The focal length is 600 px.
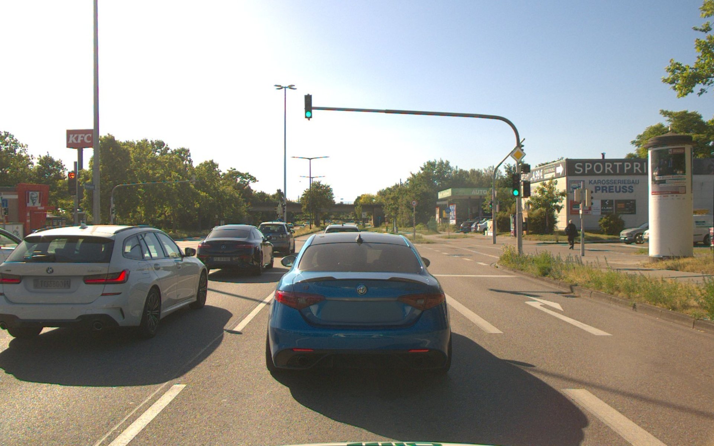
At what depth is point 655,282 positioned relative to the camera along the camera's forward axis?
13313 millimetres

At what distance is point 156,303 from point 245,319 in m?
1.84

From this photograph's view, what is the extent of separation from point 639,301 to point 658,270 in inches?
248

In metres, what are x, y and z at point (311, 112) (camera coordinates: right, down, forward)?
(-1.87, -3.75, 22.00)

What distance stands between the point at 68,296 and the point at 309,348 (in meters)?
3.30

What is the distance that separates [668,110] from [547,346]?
263 feet

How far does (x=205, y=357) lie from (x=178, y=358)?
0.31 meters

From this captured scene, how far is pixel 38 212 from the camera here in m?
72.8

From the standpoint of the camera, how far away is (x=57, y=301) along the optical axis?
6.81 metres

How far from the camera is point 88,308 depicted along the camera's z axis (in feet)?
22.3

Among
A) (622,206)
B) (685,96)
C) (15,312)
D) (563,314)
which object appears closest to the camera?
(15,312)

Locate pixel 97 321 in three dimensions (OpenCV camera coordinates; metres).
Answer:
(-3.00, 1.10, 6.79)

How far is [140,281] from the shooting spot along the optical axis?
7551mm

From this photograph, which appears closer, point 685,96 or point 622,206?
point 685,96

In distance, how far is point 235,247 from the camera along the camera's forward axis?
16.6m

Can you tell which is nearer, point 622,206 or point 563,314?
point 563,314

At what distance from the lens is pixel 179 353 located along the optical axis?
7.12 metres

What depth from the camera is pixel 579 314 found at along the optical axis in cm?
1073

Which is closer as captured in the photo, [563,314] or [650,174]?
[563,314]

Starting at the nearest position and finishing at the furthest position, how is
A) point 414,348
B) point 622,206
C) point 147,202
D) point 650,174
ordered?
point 414,348
point 650,174
point 622,206
point 147,202

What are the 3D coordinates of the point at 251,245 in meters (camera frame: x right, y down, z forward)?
(-3.13, 0.70, 16.94)

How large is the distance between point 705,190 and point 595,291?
47532 millimetres

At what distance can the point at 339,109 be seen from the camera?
22.3m
